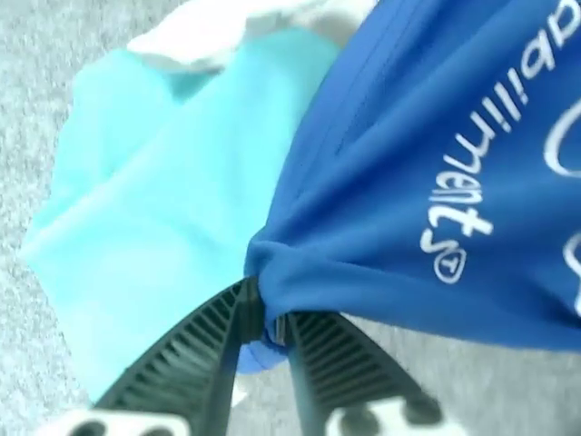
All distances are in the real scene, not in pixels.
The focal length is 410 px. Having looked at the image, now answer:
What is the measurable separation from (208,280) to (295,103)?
0.077 meters

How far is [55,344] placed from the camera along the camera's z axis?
27.9 centimetres

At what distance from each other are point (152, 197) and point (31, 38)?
0.180 m

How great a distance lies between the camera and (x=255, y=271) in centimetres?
13.2

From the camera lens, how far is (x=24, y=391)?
29.2 cm

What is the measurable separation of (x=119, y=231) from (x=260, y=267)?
0.070 meters

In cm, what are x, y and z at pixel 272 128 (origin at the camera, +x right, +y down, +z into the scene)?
(-0.6, -3.3, 14.9)

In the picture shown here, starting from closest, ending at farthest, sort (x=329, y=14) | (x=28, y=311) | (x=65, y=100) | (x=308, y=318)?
(x=308, y=318)
(x=329, y=14)
(x=65, y=100)
(x=28, y=311)

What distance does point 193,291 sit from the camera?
16.7cm

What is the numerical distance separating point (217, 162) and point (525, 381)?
0.607ft

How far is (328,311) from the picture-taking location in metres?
0.117

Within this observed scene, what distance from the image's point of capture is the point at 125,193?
15.8cm

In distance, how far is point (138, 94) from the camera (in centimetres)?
15.1

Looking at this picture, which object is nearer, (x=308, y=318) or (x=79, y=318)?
(x=308, y=318)

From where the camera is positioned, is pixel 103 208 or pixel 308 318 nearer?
pixel 308 318

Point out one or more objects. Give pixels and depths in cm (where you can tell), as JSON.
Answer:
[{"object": "teal shirt", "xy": [162, 201], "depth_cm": 15.8}, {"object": "blue shirt", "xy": [437, 163]}, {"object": "white shirt", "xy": [236, 27], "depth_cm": 14.9}]

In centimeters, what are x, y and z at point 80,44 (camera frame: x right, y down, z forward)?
(-12.5, -10.4, 24.7)

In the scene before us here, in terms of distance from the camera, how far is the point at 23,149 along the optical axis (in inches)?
10.49
